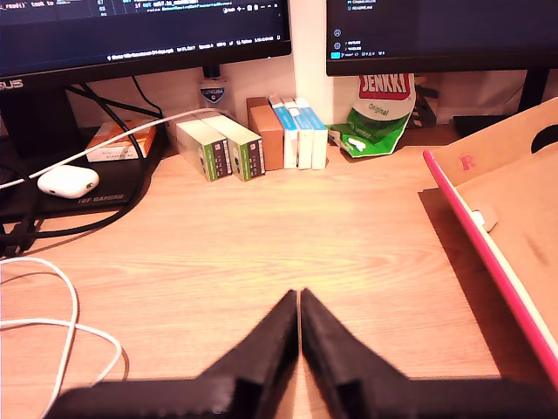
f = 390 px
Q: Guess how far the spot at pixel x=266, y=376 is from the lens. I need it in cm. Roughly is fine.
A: Approximately 8cm
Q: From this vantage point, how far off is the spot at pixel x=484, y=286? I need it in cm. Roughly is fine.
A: Approximately 31cm
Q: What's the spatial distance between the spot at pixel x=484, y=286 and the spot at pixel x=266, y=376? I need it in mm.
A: Approximately 277mm
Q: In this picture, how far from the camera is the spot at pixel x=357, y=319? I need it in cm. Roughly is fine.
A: Approximately 29cm
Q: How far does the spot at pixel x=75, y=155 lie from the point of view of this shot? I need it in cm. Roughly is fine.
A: Approximately 47cm
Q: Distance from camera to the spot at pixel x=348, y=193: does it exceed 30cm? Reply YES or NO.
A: YES
